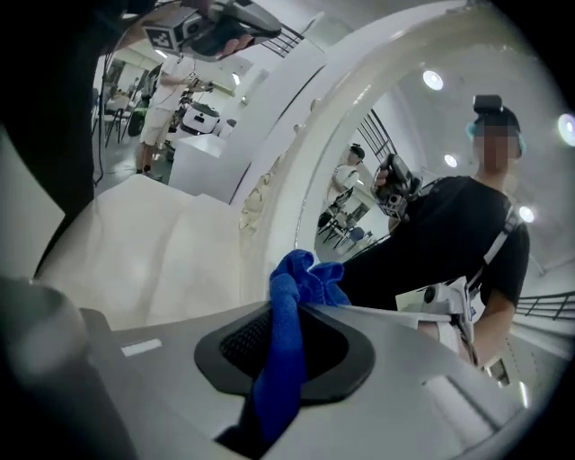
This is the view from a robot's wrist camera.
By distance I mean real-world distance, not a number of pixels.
The distance separating point (300, 163) and point (250, 156) is roughly 100.6 centimeters.
The distance separating point (260, 150) and point (296, 302) is roughly 112.2 centimeters.
The distance separating point (394, 195) and point (270, 222) is roughly 27.7 centimeters.
From the lens, point (300, 163) is about 16.6 centimeters away.
The depth of point (179, 142) is 79.9 centimeters.
From the viewpoint of this photo, point (296, 302) is 9.7 centimeters away.
Point (260, 150) is at a depth of 95.0 centimeters.
The z-distance from the camera to point (394, 195) is 24.3 centimeters.
